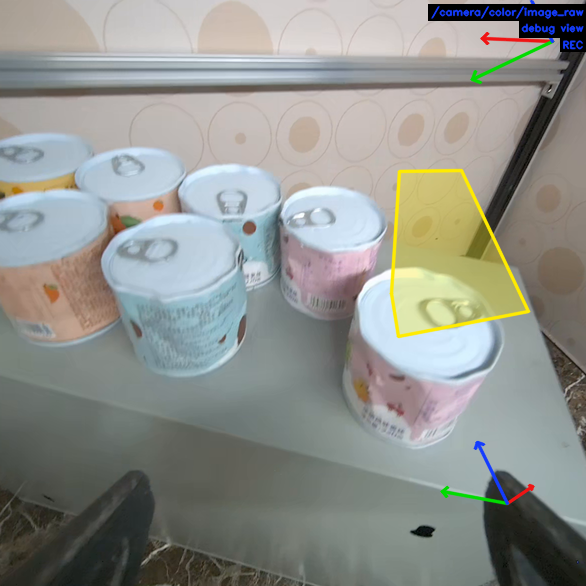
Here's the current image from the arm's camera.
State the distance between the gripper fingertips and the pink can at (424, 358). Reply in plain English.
Distance from the fingertips to the pink can at (424, 358): 85 mm.
